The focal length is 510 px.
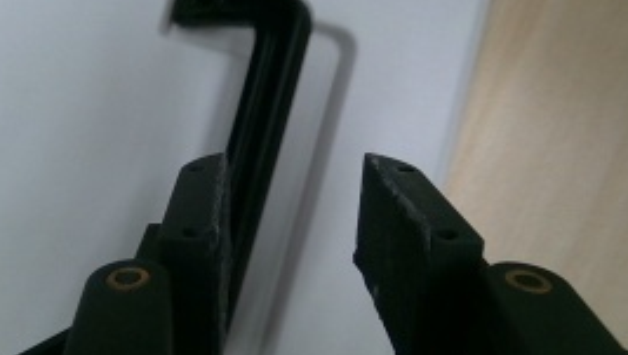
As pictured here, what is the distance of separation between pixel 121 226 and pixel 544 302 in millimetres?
116

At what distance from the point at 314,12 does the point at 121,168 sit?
74 millimetres

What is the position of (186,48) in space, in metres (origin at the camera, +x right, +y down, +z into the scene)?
(-0.038, -0.039, 0.149)

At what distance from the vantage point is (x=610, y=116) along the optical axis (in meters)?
0.186

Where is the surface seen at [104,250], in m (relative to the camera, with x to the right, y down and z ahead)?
(-0.063, 0.022, 0.147)

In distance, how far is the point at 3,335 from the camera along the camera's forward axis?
14.5 cm

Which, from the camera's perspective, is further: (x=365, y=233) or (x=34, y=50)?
(x=34, y=50)

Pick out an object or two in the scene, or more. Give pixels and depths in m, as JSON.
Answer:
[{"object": "lid", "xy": [45, 116], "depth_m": 0.145}]

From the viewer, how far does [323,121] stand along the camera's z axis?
156 mm

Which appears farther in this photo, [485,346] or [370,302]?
[370,302]

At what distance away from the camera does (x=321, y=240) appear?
15.2cm

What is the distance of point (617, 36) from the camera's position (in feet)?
0.610

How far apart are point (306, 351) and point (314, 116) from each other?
2.76 inches

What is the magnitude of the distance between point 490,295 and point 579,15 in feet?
0.488

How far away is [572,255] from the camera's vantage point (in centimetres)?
18.5

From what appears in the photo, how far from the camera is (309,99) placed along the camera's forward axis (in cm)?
15.6

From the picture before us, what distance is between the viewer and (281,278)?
6.13 inches

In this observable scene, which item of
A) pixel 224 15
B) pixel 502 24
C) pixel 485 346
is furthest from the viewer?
pixel 502 24
